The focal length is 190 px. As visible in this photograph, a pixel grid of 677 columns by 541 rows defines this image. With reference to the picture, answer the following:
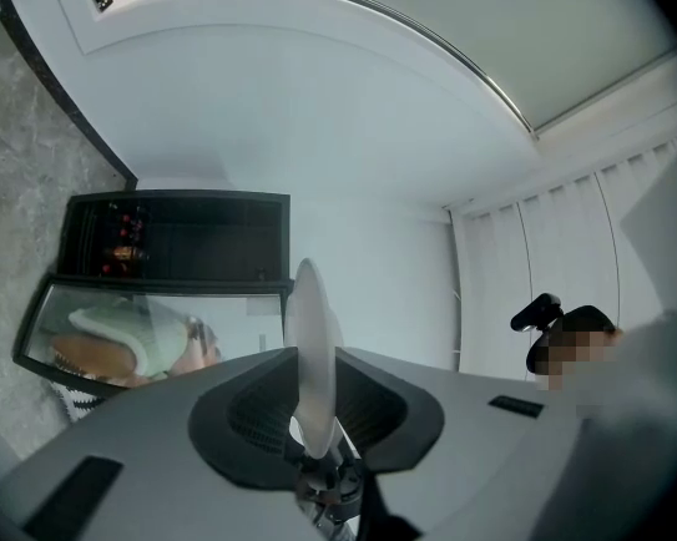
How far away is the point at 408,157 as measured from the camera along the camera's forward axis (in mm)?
923

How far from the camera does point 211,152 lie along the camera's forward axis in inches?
27.32

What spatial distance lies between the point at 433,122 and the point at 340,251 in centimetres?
89.0

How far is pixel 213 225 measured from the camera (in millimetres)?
799

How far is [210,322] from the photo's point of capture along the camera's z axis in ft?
1.642

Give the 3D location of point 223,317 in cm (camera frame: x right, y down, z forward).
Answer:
(-35.2, 15.2, 51.6)

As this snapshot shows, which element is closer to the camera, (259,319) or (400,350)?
(259,319)

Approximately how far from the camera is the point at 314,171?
0.993m

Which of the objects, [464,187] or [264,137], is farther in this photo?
[464,187]

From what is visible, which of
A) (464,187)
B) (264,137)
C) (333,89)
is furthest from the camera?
(464,187)

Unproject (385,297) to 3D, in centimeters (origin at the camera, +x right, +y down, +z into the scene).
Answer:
(34.6, 19.7, 136.4)

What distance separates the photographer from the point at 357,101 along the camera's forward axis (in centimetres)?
55.2

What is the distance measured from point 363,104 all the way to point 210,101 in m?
0.578

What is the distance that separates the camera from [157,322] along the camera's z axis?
445 mm

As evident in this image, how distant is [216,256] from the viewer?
0.808 metres

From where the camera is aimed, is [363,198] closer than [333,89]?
No

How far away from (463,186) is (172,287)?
1.813 m

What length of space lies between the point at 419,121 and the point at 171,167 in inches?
50.43

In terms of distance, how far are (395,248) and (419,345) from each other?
32.36 inches

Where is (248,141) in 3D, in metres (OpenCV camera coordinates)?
(-0.401, -0.591, 0.685)

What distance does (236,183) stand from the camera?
3.212 ft

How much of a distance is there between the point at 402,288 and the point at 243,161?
4.463 ft

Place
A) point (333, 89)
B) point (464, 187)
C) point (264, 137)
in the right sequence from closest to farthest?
point (333, 89)
point (264, 137)
point (464, 187)
